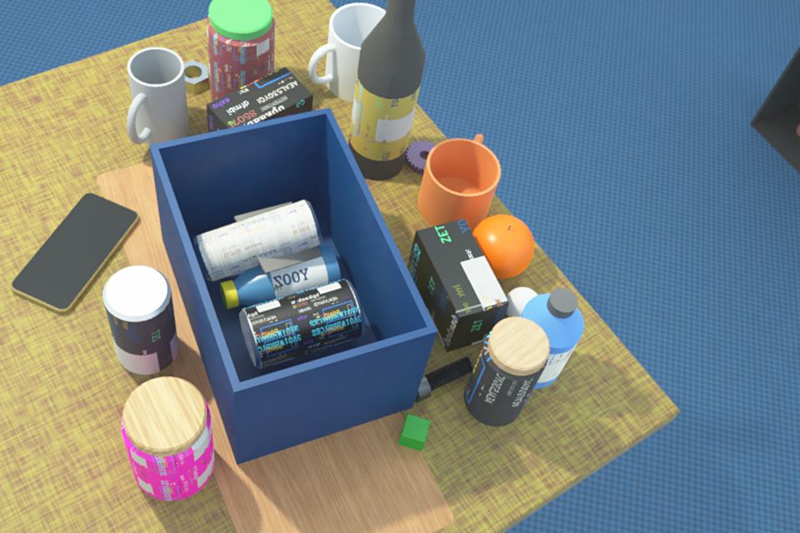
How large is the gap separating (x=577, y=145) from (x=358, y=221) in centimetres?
153.5

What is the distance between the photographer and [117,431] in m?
0.98

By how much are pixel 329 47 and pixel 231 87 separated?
137mm

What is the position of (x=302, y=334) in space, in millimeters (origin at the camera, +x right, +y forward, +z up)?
(-101, 977, -71)

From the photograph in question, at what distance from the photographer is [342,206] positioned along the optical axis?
1.06 meters

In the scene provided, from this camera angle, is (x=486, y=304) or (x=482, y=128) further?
(x=482, y=128)

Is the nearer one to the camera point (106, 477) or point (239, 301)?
point (106, 477)

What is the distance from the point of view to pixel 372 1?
265.4cm

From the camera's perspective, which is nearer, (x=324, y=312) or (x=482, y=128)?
(x=324, y=312)

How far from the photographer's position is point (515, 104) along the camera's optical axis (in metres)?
2.50

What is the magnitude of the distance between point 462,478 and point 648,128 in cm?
173.5

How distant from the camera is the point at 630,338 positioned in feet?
7.00

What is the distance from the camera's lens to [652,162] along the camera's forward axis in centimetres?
244.6

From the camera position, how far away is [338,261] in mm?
1129

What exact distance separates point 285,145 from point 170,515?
1.358 feet

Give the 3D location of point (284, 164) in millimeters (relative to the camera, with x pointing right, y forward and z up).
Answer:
(-133, 1079, 117)

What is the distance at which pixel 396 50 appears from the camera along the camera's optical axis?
1.04m
